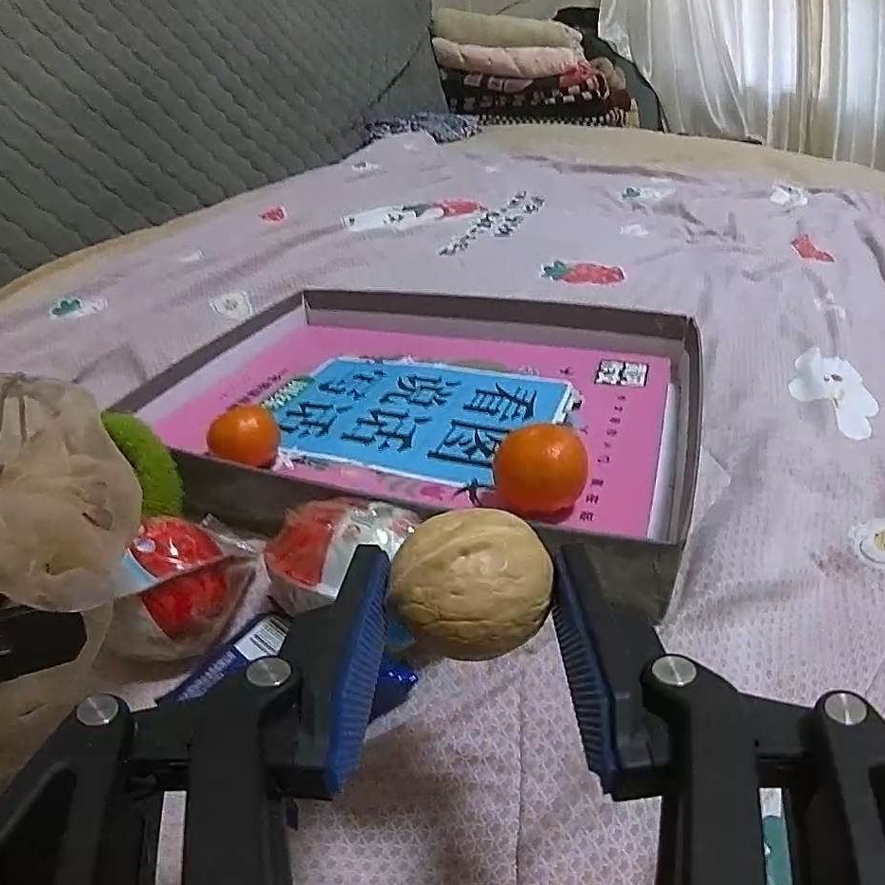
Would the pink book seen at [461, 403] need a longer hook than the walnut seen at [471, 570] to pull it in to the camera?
yes
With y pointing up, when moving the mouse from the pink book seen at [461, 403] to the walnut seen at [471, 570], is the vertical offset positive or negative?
negative
